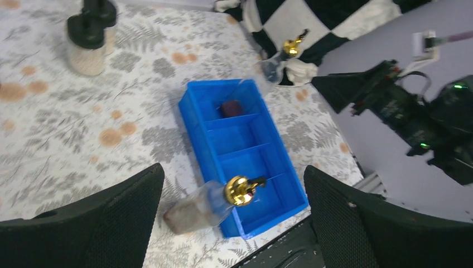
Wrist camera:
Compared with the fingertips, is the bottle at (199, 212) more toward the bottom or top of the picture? bottom
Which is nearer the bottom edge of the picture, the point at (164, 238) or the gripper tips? the point at (164, 238)
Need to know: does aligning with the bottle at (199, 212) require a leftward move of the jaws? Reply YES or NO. YES
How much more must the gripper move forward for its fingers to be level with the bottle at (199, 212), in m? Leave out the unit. 0.051
